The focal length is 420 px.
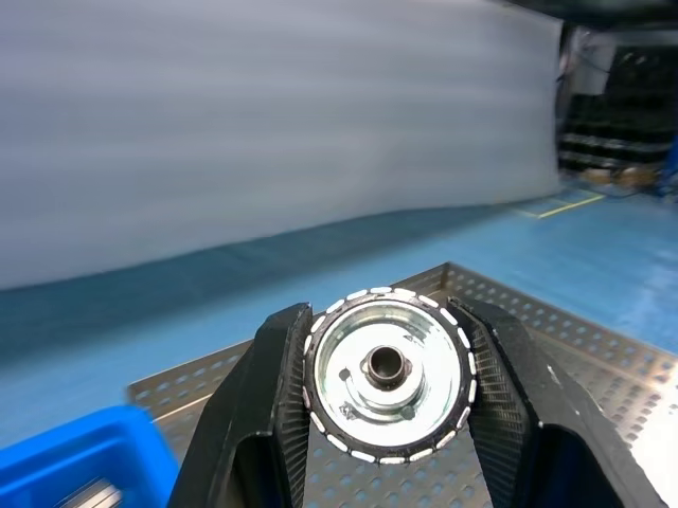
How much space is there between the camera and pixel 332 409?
8.0cm

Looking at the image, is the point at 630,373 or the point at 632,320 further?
the point at 632,320

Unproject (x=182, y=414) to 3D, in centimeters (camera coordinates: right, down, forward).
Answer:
(-11.9, 11.9, 31.4)

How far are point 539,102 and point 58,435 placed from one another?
3.300 ft

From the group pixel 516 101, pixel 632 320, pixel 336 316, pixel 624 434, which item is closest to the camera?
pixel 336 316

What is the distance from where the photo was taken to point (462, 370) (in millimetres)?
78

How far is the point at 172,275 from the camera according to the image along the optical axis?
0.529m

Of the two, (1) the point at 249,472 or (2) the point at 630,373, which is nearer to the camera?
(1) the point at 249,472

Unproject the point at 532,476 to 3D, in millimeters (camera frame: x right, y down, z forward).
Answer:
(29, 33, 62)

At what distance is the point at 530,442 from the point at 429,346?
0.026 meters

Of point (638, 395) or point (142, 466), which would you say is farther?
point (638, 395)

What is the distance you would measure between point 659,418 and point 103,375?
469mm

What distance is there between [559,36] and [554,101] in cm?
13.2

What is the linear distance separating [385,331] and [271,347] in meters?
0.023

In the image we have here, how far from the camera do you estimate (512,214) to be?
863mm

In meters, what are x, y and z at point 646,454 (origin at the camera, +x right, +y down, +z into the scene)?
(0.232, 0.150, 0.314)

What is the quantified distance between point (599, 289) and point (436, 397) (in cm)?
60.5

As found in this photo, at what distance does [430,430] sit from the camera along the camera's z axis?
0.076 metres

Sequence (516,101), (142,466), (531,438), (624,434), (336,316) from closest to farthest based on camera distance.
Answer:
(531,438) < (336,316) < (142,466) < (624,434) < (516,101)

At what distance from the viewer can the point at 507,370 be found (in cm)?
6.8

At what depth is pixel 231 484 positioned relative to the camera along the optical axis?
0.186ft

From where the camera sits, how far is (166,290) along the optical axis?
1.629 feet

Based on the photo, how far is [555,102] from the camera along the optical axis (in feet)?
3.113
